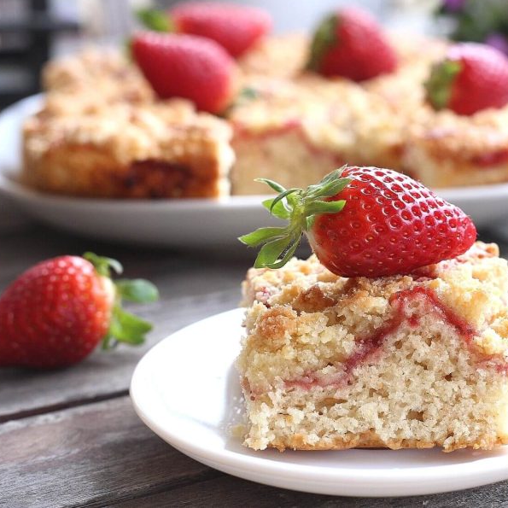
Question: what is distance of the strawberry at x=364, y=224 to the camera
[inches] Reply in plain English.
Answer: Roughly 16.3 inches.

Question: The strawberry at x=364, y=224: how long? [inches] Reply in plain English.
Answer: It measures roughly 2.5 inches.

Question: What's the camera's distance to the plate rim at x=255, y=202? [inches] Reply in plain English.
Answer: I'd estimate 21.8 inches.

